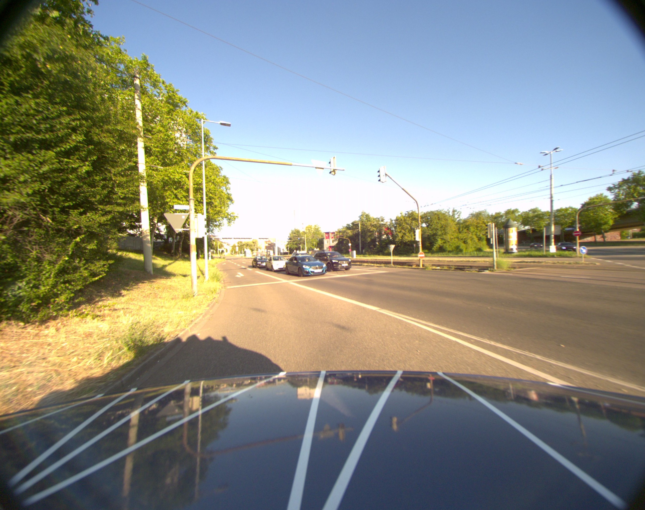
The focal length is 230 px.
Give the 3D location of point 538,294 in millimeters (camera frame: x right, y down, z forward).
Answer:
(7119, 1228, 7499)

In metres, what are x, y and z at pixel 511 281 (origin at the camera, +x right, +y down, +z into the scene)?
(8.74, 1.10, 10.52)

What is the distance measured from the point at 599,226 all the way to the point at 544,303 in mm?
87298

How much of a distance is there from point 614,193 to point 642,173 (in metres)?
4.90

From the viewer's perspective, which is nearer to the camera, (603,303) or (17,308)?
(17,308)

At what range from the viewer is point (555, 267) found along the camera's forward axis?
1641cm

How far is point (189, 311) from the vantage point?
21.4 feet

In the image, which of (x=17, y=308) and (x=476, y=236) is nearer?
(x=17, y=308)

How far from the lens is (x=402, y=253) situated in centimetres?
5747

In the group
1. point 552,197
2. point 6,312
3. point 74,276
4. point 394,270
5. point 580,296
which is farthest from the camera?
point 552,197

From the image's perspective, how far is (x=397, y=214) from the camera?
60082 millimetres

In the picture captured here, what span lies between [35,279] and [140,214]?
2199 mm

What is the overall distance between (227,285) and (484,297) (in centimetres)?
1277

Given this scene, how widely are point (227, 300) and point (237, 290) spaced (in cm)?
261

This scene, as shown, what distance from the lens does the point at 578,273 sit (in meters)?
12.7

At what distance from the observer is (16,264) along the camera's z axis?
3.79 meters

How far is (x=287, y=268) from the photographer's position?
1743cm

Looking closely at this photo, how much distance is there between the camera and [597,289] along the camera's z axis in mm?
8132

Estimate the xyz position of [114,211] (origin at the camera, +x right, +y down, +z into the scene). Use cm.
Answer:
(-490, -107, 532)

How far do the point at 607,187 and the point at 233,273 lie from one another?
78.9 meters

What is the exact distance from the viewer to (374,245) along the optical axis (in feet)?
251

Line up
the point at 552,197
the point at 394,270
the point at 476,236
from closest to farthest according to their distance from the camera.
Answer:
the point at 394,270
the point at 552,197
the point at 476,236

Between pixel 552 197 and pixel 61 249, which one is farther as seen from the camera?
pixel 552 197
